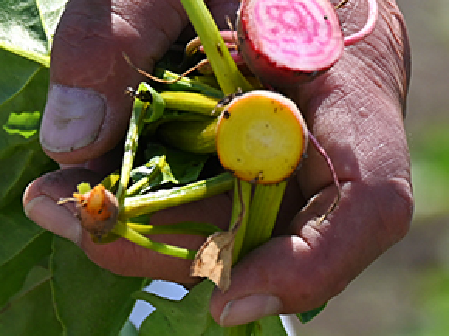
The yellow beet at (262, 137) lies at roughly 39.8 cm from the camera.
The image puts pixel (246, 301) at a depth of 41.1 cm.
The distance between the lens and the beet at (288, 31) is 40.9 cm.
